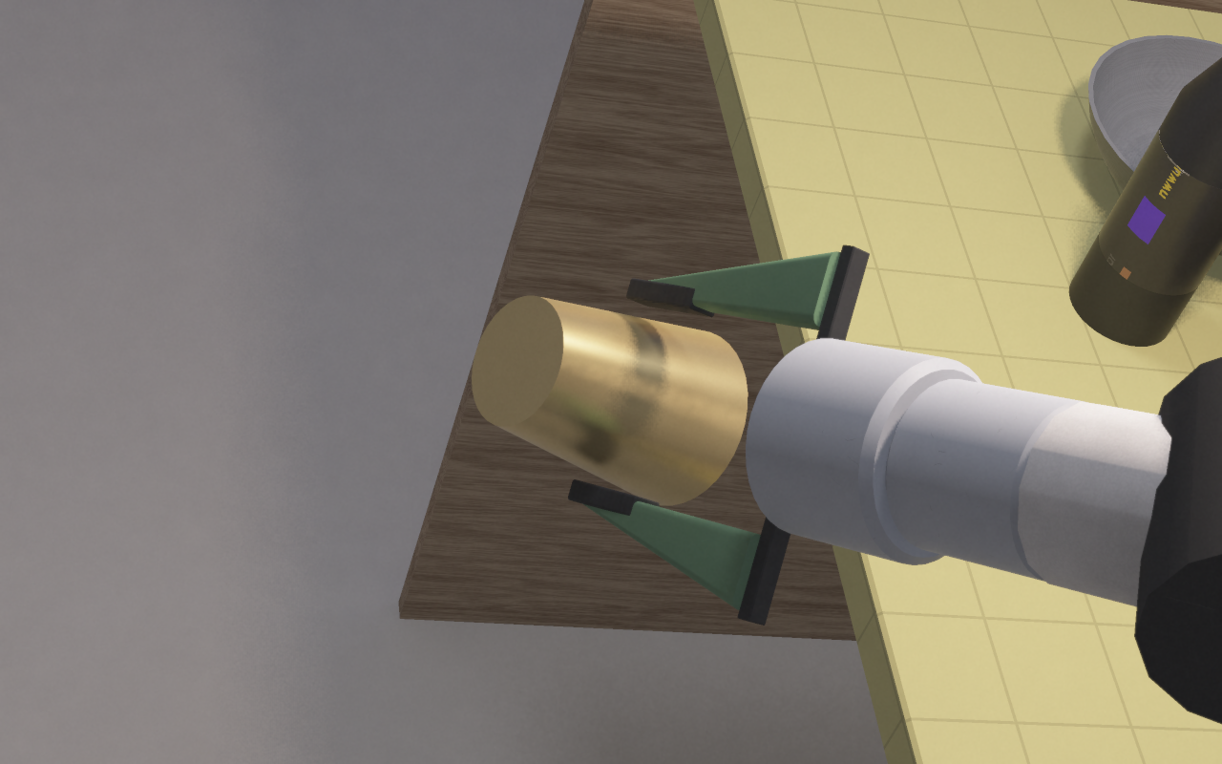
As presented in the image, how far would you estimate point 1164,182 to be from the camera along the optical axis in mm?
1094

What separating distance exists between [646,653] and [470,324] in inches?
17.85

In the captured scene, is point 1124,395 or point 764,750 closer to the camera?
point 1124,395

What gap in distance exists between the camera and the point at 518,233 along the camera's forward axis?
1.686 metres

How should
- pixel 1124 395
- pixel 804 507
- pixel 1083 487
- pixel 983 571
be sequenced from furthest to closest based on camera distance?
pixel 1124 395 → pixel 983 571 → pixel 804 507 → pixel 1083 487

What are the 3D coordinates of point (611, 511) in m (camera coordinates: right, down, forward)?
(0.000, 0.048, 0.786)

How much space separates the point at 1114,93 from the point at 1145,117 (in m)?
0.032

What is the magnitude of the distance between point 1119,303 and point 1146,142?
7.27 inches

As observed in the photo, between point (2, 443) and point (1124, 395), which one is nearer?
point (1124, 395)

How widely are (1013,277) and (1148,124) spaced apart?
18.6 cm

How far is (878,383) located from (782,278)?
8.5cm

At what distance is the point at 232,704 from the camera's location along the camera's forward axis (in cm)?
192.2

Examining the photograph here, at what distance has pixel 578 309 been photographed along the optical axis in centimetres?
78.9

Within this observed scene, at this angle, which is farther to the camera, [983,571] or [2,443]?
[2,443]

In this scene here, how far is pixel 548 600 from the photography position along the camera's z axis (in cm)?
204.5

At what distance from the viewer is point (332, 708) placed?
194.7 centimetres

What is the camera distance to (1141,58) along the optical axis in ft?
4.224

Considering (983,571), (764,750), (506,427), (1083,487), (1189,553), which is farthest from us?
(764,750)

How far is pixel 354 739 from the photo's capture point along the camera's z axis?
6.331 ft

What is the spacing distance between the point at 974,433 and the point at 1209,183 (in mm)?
484

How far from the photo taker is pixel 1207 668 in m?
0.580

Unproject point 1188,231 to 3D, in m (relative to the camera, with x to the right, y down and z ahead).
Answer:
(0.298, -0.078, 1.101)

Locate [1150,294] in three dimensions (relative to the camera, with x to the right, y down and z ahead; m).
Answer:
(0.287, -0.046, 1.133)
